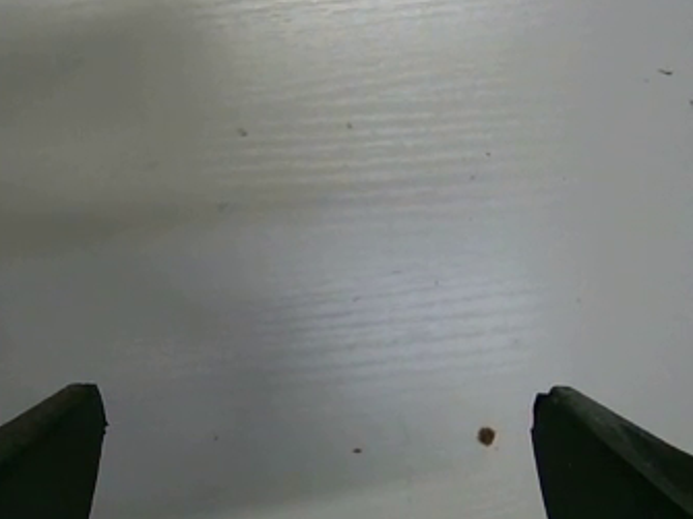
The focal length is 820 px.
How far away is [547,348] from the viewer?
0.246 m

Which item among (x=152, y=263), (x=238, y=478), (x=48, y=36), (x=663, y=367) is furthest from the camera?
(x=663, y=367)

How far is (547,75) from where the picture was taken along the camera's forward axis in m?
0.223

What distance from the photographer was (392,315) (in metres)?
0.232

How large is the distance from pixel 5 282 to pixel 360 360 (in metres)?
0.098

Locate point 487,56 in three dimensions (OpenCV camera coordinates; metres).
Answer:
(0.037, -0.054, 0.218)

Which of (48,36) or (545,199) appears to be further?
(545,199)

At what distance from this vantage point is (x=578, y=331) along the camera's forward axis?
0.247 meters

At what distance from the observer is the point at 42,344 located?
0.213 metres

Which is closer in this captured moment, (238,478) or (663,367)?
(238,478)

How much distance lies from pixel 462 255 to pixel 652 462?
13.1cm

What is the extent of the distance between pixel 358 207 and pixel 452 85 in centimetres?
4.1

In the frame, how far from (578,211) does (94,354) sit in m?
0.141

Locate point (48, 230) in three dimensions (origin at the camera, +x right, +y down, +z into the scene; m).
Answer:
(-0.076, -0.007, 0.205)

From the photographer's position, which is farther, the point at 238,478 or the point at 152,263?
the point at 238,478

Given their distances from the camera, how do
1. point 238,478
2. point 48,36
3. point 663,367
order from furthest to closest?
point 663,367 → point 238,478 → point 48,36

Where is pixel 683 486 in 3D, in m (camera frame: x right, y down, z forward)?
(0.039, 0.027, 0.095)

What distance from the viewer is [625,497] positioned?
105mm

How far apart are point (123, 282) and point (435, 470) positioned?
0.111 metres

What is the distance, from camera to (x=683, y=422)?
0.265 metres

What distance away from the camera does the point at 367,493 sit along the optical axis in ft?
0.809

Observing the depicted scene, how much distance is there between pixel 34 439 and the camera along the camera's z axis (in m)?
0.112

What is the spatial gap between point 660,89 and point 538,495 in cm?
13.0
